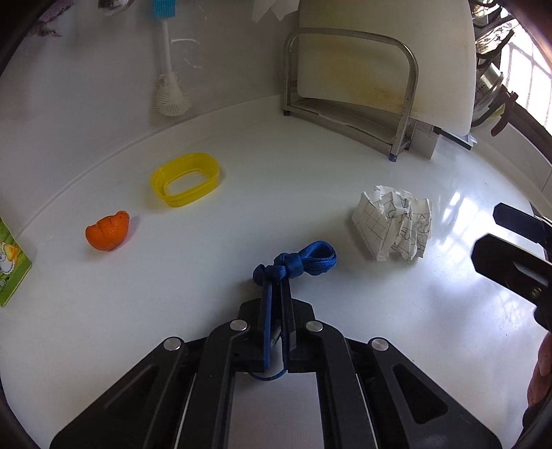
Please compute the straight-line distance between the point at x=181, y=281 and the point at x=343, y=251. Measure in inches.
Approximately 4.8 in.

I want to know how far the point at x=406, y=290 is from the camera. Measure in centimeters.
Estimated at 13.1 cm.

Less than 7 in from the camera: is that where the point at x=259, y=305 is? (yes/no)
Yes

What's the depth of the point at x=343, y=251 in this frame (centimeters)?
That's 15.6 cm.

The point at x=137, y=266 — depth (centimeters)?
Roughly 14.6 cm.

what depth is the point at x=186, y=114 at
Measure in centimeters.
The point at x=186, y=114 sits about 24.5 cm away.

